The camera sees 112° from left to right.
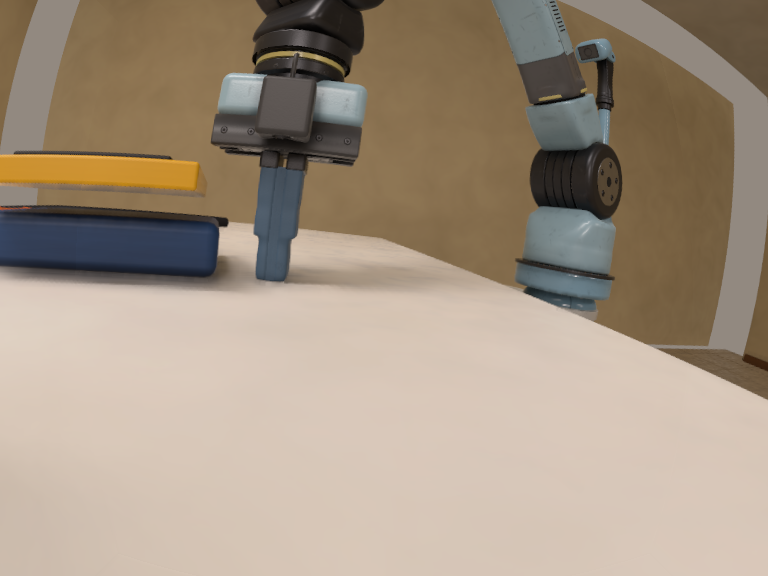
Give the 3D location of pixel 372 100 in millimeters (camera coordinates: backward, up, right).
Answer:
(-2946, 1523, -93)

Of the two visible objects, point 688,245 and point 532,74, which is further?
point 688,245

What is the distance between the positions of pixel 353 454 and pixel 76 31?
14.466 feet

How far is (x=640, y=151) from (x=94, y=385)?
15.165 ft

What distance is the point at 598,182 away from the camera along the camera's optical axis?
55.3 centimetres

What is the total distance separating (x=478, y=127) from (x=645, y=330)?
2.97m

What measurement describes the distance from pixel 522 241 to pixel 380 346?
11.420ft

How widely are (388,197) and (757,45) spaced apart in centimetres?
433.2

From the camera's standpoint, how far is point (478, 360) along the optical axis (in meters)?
0.15

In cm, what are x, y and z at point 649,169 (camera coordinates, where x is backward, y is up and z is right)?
(-347.5, 129.2, 289.6)

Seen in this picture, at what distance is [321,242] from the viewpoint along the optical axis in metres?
0.69

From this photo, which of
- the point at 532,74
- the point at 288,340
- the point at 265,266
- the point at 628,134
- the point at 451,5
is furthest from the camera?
the point at 628,134

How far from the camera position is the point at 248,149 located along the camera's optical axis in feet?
0.77

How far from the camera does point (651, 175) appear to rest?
3491 millimetres

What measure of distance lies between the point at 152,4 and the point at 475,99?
3.07m

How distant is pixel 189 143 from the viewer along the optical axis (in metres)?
2.77

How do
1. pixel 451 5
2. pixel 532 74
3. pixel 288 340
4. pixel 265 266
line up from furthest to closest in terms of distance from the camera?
1. pixel 451 5
2. pixel 532 74
3. pixel 265 266
4. pixel 288 340

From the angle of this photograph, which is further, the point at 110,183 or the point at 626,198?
the point at 626,198

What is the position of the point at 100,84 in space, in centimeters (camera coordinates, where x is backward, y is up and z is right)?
(-250.5, 179.5, -250.1)

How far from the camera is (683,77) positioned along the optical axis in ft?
11.03

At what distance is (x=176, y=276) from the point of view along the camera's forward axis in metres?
0.22

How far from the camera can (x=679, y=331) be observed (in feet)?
12.95
